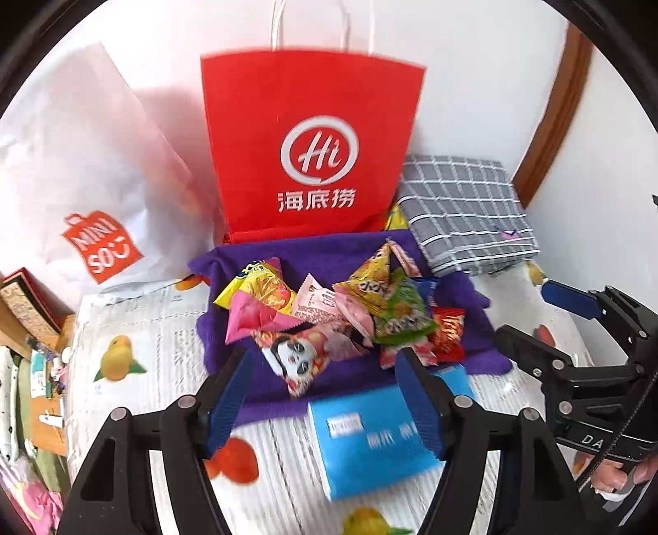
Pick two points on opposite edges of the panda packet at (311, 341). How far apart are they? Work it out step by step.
Physical span ~ 8.1 cm
Edges: (271, 368), (342, 321)
Span in pixels = sqrt((342 - 271)**2 + (368 - 321)**2) = 85 px
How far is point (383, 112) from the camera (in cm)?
21.7
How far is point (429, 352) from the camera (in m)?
0.252
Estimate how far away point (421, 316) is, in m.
0.250
